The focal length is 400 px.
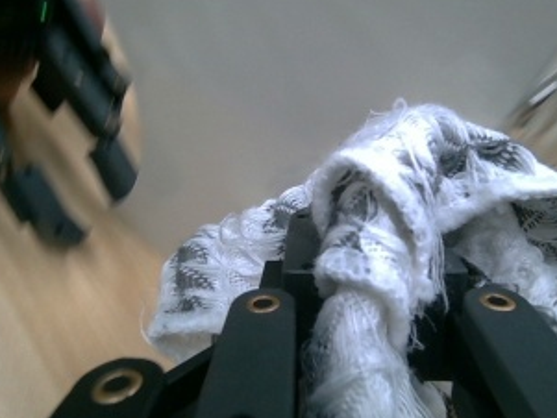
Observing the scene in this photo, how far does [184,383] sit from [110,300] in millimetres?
138

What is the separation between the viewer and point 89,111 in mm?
200

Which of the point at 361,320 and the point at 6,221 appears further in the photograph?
the point at 6,221

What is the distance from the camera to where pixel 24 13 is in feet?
0.588

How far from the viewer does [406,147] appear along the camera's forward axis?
3.13 inches

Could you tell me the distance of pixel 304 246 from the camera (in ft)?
0.285

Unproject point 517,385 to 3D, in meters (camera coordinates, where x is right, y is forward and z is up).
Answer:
(0.031, 0.049, -0.023)

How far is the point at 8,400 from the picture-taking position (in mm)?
154

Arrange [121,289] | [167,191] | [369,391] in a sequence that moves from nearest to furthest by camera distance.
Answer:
1. [369,391]
2. [121,289]
3. [167,191]

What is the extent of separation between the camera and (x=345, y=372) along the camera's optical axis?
6.4 cm

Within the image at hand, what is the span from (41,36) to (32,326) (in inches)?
4.88

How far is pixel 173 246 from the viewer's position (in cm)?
21.6

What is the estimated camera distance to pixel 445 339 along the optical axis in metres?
0.074

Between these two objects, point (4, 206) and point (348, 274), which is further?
point (4, 206)

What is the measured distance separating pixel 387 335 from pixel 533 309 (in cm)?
2.5

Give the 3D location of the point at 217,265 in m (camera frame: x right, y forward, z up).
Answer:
(-0.015, 0.104, -0.014)

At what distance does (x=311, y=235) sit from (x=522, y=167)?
0.050 metres

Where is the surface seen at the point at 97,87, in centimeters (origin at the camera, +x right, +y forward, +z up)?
(-8.5, 20.0, 5.7)

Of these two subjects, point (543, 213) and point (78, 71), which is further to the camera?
point (78, 71)

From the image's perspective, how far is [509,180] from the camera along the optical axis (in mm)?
82

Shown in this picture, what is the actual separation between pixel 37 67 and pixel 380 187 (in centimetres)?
19.5

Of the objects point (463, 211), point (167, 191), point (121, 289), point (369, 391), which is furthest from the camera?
point (167, 191)

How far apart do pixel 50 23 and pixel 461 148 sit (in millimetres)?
187
